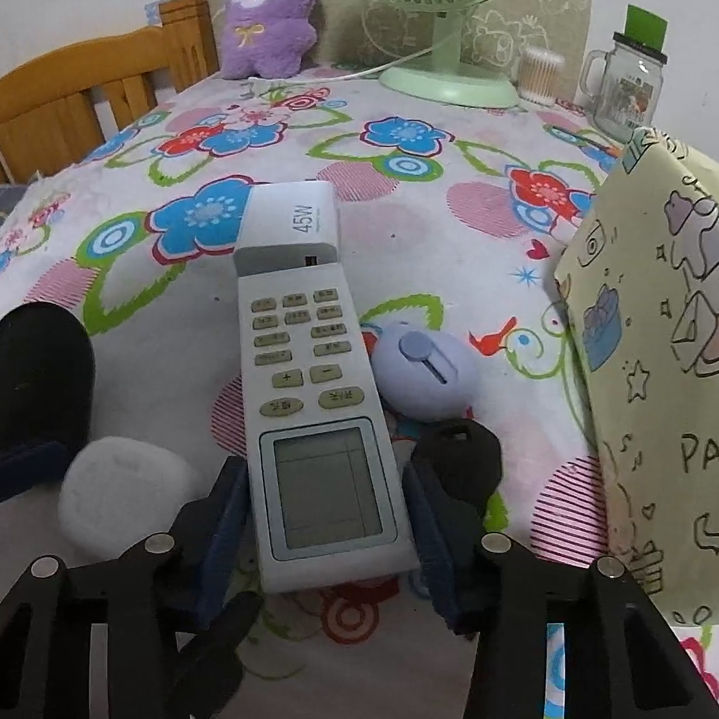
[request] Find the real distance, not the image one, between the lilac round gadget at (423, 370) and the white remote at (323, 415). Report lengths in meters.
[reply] It's about 0.043 meters.
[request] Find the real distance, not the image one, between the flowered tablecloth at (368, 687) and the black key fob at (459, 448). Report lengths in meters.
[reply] It's about 0.084 meters.
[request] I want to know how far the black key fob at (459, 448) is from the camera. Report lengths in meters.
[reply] It's roughly 0.128 meters from the lens.
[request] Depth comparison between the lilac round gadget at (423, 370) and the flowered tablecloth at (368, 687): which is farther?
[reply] That would be the lilac round gadget.
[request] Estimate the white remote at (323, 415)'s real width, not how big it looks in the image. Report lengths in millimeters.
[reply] My estimate is 42 millimeters.
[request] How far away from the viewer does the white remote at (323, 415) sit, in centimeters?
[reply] Depth: 12.1 centimeters.
